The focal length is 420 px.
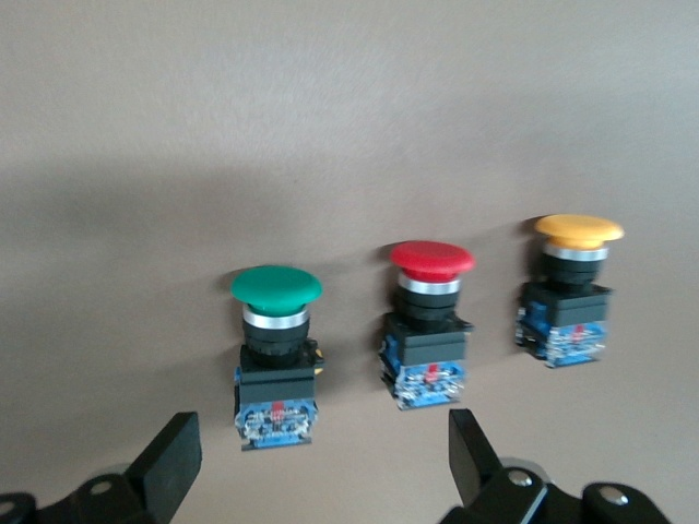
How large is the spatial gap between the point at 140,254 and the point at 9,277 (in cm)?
5.0

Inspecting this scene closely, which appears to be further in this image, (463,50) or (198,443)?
(463,50)

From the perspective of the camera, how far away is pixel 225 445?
213mm

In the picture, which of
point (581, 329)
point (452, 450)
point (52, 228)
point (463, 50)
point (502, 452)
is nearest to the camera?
point (452, 450)

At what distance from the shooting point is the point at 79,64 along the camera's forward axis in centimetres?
15.8

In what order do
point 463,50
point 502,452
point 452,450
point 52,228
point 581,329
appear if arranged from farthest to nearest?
point 502,452
point 581,329
point 463,50
point 52,228
point 452,450

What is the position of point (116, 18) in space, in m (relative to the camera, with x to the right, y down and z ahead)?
(-0.089, -0.093, 0.158)

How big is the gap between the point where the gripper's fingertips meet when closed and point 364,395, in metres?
0.07

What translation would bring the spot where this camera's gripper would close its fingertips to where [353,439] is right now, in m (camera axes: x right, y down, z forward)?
(0.012, 0.037, 0.068)

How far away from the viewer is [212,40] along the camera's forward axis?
168 mm

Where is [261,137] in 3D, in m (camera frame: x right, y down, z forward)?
(-0.039, -0.055, 0.181)

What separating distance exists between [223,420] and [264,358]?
5.4cm

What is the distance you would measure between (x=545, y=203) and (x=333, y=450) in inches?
6.97

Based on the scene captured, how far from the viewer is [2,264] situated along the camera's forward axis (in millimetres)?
167

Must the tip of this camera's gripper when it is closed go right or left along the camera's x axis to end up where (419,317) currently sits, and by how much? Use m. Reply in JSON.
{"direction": "right", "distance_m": 0.042}

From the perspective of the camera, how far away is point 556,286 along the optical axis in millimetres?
222

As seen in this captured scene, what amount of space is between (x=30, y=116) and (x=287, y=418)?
6.22 inches

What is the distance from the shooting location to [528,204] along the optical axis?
22.5 centimetres

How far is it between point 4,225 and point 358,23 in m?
0.17

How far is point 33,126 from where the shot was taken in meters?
0.16

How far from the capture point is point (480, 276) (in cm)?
22.8

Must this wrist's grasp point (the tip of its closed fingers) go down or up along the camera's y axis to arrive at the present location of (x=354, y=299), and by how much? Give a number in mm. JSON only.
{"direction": "up", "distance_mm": 42}

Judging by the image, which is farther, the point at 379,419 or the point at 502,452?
the point at 502,452

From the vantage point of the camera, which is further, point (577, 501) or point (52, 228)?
point (52, 228)

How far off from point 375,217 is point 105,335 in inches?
5.22

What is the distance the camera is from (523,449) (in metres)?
0.27

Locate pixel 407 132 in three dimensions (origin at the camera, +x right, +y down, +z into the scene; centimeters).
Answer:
(2.6, -6.2, 19.8)
